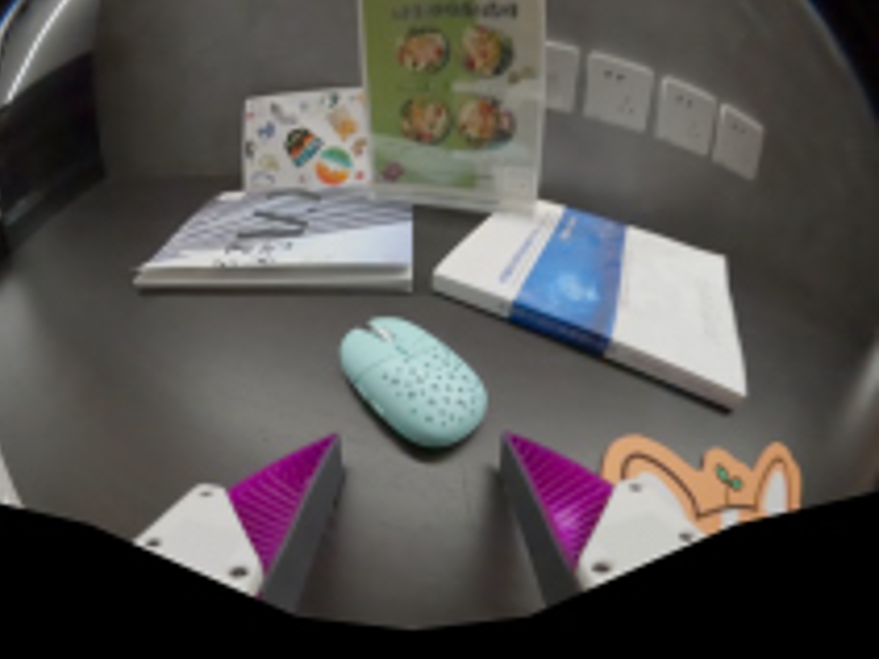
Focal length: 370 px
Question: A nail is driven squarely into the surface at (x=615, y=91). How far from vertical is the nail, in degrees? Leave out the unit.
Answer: 88

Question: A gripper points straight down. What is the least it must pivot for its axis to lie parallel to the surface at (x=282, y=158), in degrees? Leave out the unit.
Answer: 15

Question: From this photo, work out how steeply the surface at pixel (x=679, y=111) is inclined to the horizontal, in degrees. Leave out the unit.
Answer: 88

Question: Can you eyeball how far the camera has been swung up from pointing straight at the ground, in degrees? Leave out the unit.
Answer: 48

